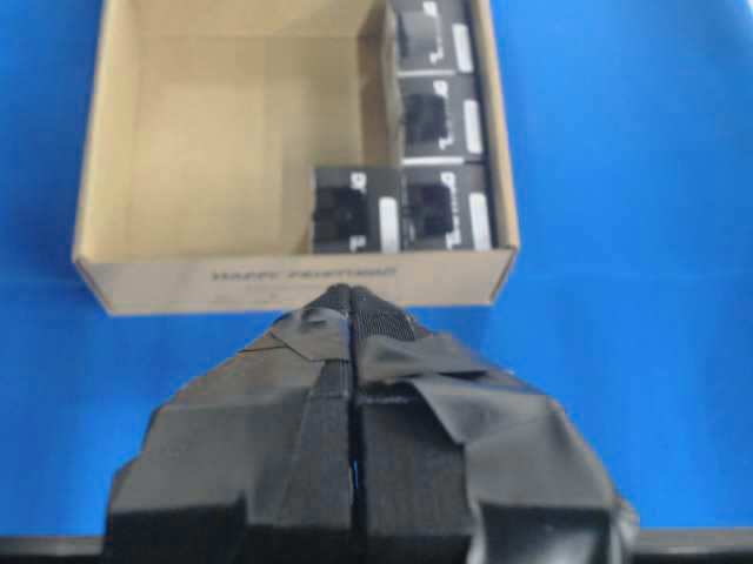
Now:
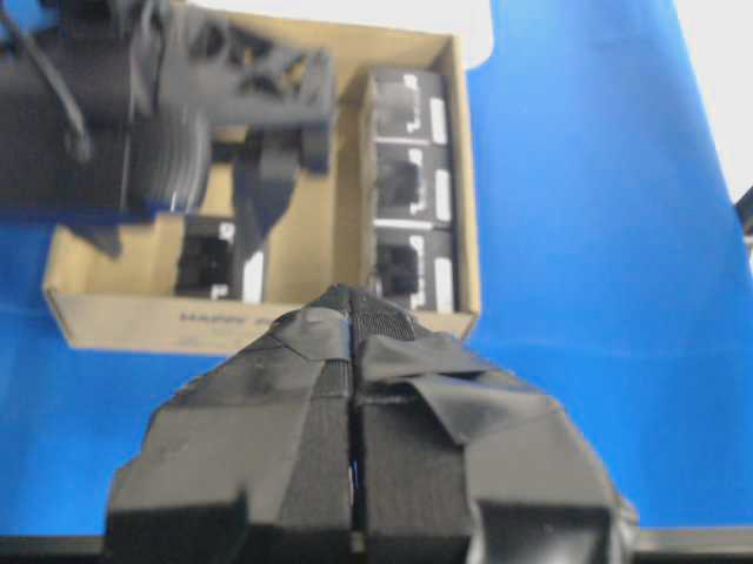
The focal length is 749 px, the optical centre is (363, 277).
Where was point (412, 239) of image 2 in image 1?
[443, 175]
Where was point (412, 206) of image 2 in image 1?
[441, 141]
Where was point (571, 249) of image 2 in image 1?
[612, 171]
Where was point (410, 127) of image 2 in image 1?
[433, 57]
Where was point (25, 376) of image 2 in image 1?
[67, 347]
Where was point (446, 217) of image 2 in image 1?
[477, 150]
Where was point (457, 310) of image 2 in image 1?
[494, 246]
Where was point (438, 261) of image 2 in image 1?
[472, 197]
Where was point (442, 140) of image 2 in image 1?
[468, 68]
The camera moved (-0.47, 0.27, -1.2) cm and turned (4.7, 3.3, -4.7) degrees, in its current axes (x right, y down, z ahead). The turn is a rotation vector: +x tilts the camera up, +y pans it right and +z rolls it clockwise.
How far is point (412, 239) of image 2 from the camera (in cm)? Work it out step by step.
Match in image 1: (443, 175)
Lens distortion: small
Corrected for the turn = (443, 175) rotated by (-4.7, -3.3, 4.7) degrees = (405, 242)
Disparity in x = 405 − 412 = -7 px, too small to triangulate
Estimated depth ≈ 42.9 cm
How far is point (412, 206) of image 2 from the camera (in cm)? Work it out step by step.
Match in image 1: (441, 141)
Lens distortion: small
Corrected for the turn = (441, 141) rotated by (-4.7, -3.3, 4.7) degrees = (405, 209)
Disparity in x = 405 − 412 = -7 px, too small to triangulate
Estimated depth ≈ 44.1 cm
